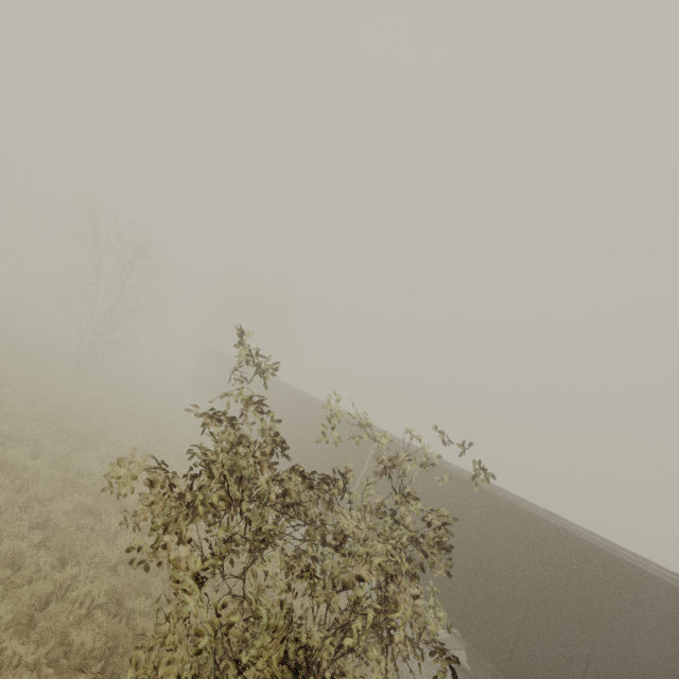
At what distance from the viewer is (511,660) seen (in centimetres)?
805

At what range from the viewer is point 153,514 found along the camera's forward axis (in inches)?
123

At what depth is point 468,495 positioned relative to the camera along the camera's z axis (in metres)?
10.5

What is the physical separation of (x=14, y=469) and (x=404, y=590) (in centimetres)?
1049

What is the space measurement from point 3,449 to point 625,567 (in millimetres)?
16451

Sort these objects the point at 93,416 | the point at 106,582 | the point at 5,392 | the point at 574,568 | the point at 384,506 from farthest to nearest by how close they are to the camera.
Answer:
1. the point at 93,416
2. the point at 5,392
3. the point at 574,568
4. the point at 106,582
5. the point at 384,506

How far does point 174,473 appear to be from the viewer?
3.64 meters

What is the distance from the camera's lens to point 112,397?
20.0 m

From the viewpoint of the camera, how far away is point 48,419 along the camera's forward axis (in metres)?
12.5

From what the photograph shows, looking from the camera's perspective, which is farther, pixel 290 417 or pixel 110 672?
pixel 290 417

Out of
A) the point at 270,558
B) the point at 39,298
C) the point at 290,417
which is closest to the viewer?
the point at 270,558

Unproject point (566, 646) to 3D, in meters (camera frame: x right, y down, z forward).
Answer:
(5.04, 6.84, 7.56)

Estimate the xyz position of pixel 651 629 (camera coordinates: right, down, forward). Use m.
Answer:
(6.31, 5.86, 6.86)

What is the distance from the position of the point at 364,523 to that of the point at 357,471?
1003 cm

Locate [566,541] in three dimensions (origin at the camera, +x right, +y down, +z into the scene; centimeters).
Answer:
(561, 501, 841)

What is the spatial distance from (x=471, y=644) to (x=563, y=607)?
257 centimetres

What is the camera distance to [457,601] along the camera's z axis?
30.8 feet

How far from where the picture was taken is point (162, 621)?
6.41 metres

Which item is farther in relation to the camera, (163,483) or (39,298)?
(39,298)

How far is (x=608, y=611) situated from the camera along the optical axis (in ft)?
24.2

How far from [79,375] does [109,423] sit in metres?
7.53

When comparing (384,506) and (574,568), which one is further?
(574,568)
